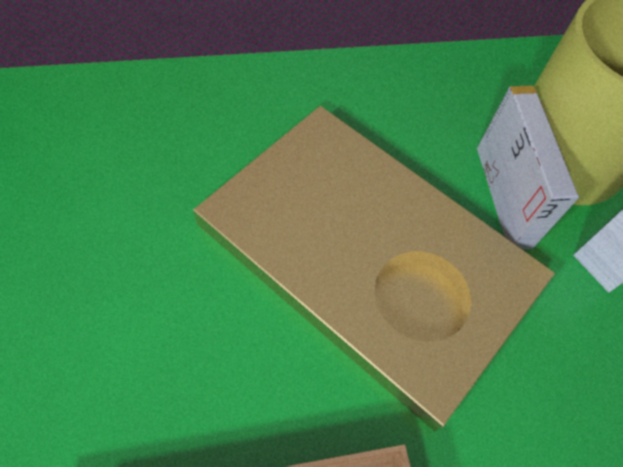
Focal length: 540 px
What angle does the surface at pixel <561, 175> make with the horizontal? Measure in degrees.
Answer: Around 0°.
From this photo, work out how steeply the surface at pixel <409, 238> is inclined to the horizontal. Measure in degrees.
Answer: Around 0°.
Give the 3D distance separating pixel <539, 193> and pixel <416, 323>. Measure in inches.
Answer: Around 3 inches.
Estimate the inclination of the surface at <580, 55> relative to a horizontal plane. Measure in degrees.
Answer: Around 90°.
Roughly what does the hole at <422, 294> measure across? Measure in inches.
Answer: Around 2 inches.
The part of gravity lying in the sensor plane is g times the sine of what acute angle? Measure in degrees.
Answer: Around 29°.
